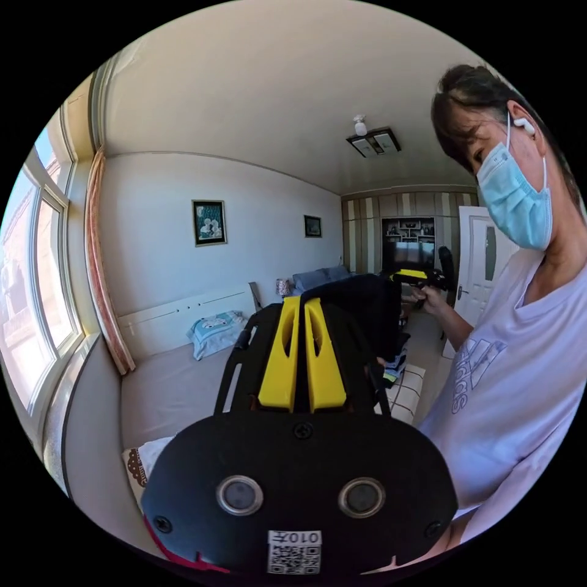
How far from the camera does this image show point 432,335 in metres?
2.739

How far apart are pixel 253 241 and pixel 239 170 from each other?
4.336ft

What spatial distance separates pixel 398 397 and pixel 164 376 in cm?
217.4

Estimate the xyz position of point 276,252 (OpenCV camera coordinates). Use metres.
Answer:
(-0.372, -0.874, 3.178)

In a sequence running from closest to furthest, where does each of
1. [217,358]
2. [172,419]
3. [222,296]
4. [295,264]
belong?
1. [172,419]
2. [217,358]
3. [222,296]
4. [295,264]

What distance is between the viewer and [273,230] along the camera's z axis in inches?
120.53

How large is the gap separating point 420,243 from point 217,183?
192.99 inches

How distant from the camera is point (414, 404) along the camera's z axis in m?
0.926

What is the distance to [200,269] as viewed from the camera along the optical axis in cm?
224.8

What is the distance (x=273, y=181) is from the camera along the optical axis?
2890 millimetres

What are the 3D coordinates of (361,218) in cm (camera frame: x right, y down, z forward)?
(193.2, -236.0, 451.0)

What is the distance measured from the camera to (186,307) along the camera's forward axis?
6.889 ft

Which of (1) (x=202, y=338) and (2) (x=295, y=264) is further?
(2) (x=295, y=264)

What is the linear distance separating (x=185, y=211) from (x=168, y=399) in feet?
7.609

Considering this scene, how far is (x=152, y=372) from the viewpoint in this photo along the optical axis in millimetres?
1393

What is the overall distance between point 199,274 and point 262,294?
1.185 metres

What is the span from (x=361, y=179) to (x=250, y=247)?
10.243ft

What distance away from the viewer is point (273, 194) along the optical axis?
2939mm

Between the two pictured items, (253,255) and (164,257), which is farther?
(253,255)

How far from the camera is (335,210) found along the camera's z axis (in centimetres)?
452.6

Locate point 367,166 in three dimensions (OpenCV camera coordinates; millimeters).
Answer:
(1440, -2663, 2640)

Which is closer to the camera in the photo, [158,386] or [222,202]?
[158,386]

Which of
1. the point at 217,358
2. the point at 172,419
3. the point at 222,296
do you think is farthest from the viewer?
the point at 222,296
